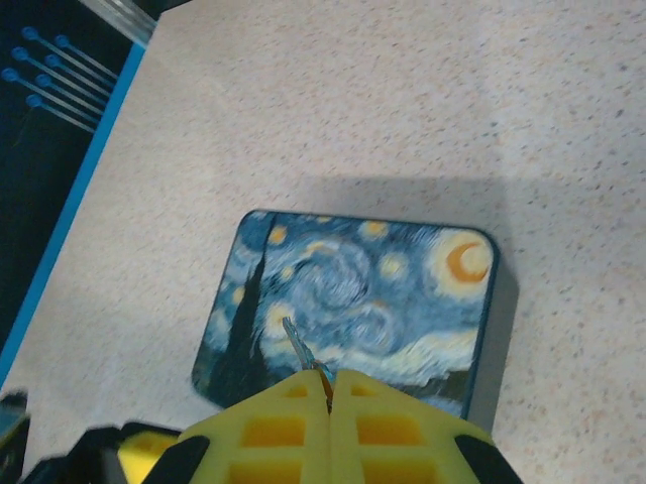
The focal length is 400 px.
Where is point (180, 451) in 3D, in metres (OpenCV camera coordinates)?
(-0.022, 0.032, 0.060)

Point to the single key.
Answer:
(300,348)

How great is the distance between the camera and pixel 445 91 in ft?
1.014

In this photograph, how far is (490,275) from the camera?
0.577 feet

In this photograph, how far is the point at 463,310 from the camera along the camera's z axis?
0.581 ft

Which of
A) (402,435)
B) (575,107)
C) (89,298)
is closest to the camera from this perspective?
(402,435)

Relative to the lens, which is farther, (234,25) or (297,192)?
(234,25)

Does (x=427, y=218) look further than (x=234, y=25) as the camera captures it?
No

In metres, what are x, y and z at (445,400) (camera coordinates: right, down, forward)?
(0.052, 0.067, 0.170)

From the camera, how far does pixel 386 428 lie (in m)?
0.072

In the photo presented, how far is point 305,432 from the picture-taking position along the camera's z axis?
0.217 ft

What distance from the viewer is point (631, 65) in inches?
9.48

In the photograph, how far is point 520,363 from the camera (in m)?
0.224

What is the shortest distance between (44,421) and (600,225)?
1.988ft

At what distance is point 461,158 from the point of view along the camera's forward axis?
0.284 metres

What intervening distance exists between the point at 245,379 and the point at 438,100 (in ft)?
0.819

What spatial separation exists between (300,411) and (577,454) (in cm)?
19.8

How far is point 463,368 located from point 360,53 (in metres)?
0.314
